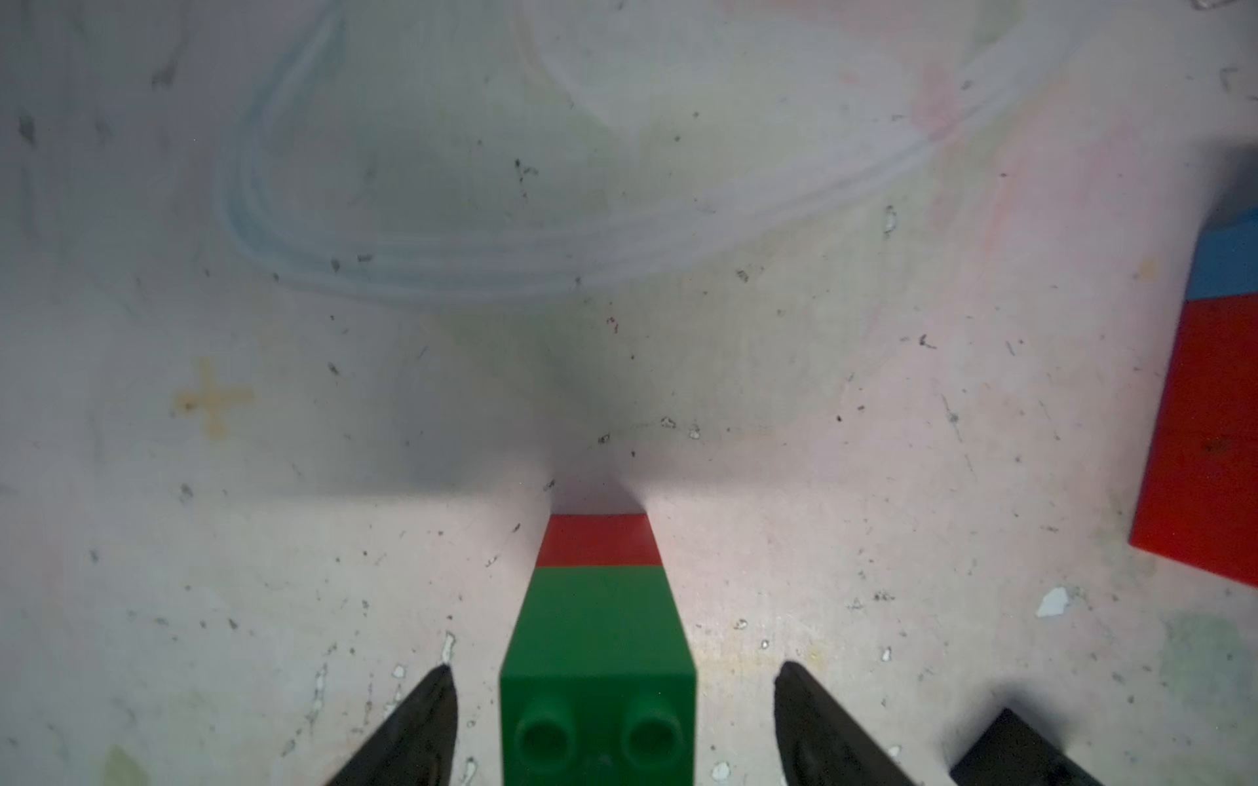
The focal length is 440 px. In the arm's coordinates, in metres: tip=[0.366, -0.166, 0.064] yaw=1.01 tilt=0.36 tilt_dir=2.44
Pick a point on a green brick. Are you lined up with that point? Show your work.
Green brick: at (598, 648)
Where the gripper would land: (615, 670)
Offset right in the image: about -0.003 m
Offset up in the image: about 0.017 m
Image right, in the arm's axes = (cos(yaw), sin(yaw)) = (cos(1.01), sin(1.01)) = (0.532, 0.847)
Image up, in the arm's axes = (-sin(yaw), cos(yaw)) = (-0.847, 0.532)
Move = offset right * image right + offset up * image up = -0.003 * (0.532, 0.847) + 0.017 * (-0.847, 0.532) = (-0.016, 0.007) m
Target = tip + move = (0.366, -0.166) + (-0.016, 0.007) = (0.350, -0.159) m
Distance to move = sqrt((-0.016)^2 + 0.007^2) = 0.017 m
Lined up (within 0.02 m)? 0.017 < 0.02, so yes
